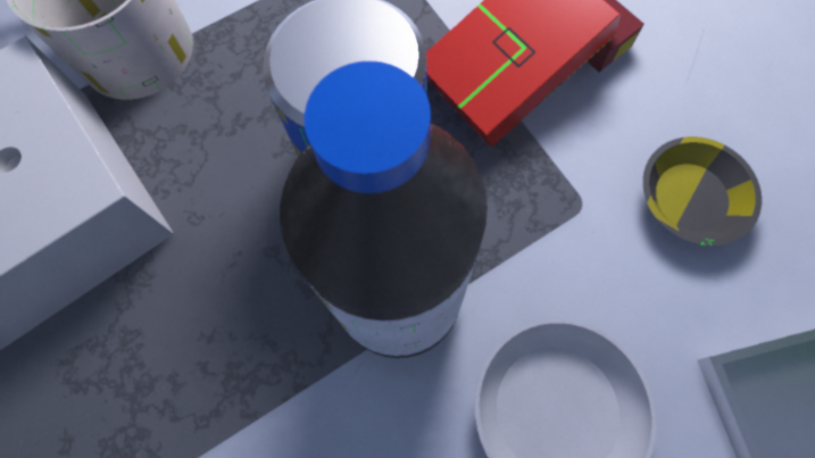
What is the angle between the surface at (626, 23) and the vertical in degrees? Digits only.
90
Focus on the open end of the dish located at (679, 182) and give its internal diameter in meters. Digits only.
0.058
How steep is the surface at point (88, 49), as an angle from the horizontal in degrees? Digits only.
89
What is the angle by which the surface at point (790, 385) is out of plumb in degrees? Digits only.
90
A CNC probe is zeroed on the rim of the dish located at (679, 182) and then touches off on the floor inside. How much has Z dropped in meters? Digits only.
0.013
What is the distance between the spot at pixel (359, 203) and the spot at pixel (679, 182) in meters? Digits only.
0.262
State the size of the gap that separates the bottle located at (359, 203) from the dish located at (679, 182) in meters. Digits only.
0.111
